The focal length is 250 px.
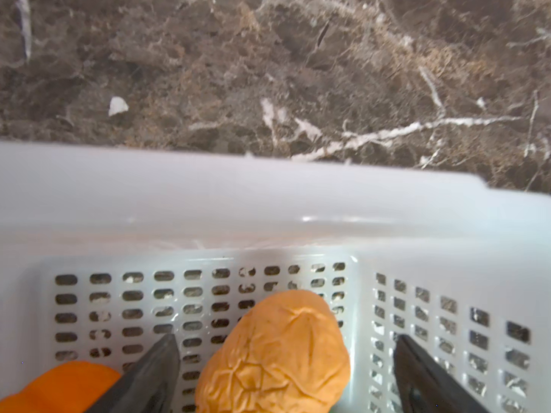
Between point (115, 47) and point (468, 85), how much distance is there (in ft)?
0.818

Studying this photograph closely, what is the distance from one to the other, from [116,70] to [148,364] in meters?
0.139

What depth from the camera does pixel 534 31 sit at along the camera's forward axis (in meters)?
0.210

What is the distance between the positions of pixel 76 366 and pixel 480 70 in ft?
1.038

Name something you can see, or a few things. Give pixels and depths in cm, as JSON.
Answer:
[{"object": "yellow-orange round", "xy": [272, 365], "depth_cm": 10.3}]

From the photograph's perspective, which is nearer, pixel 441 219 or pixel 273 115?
pixel 441 219

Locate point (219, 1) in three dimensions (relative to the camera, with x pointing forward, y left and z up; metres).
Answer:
(0.151, 0.033, 0.114)

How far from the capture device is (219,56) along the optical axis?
15.3cm

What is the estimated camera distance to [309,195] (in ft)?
0.206

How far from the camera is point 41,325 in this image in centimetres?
13.4

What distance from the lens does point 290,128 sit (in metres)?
0.166

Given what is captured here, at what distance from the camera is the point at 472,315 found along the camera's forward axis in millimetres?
117

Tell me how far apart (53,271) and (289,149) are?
144 mm

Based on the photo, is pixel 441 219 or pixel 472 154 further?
pixel 472 154

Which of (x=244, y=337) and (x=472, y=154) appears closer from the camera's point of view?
(x=244, y=337)

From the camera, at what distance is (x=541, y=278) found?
9.1cm

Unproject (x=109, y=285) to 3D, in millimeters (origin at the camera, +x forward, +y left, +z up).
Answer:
(142, 90, -40)

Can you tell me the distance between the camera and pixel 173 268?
0.149 meters
